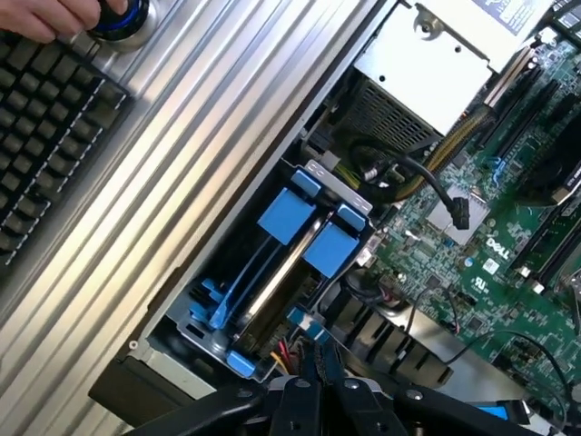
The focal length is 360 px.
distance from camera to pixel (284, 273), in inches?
8.2
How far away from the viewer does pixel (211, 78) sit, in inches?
13.8
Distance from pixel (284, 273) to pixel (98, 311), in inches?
9.9
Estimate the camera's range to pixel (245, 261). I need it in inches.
9.2
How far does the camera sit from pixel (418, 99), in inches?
7.4
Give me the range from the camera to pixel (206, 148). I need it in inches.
13.9
